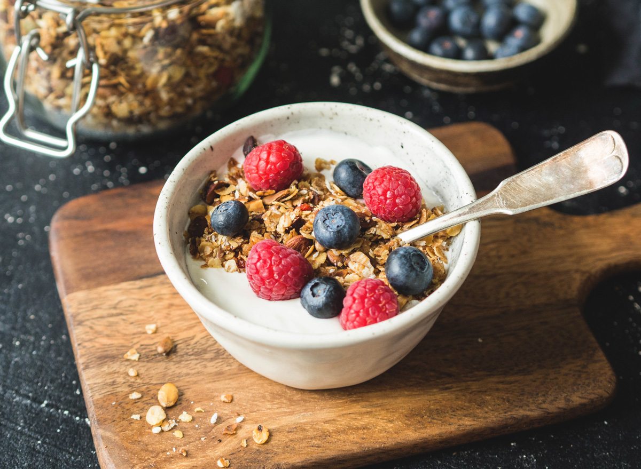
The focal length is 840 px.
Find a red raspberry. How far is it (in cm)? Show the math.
Pixel: (276, 271)
Edges: (247, 257), (304, 284)
Apparent size = √((304 - 247)² + (284 - 257)²) = 63 px
Real size ≈ 2.2 cm
Distance from the camera = focal length · real size / apparent size = 840 · 2.2 / 63 = 29.3 cm
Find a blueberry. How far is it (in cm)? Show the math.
Pixel: (409, 270)
Edges: (391, 251), (425, 289)
Apparent size = √((425 - 391)² + (289 - 251)²) = 51 px
Real size ≈ 1.8 cm
Distance from the camera = focal length · real size / apparent size = 840 · 1.8 / 51 = 29.6 cm
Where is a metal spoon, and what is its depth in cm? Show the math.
Pixel: (542, 184)
Edges: (401, 239), (627, 149)
Apparent size = √((627 - 401)² + (239 - 149)²) = 243 px
Real size ≈ 8.6 cm
Distance from the camera = focal length · real size / apparent size = 840 · 8.6 / 243 = 29.7 cm
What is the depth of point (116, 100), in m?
0.39
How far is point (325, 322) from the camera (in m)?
0.29
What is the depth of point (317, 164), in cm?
33.7
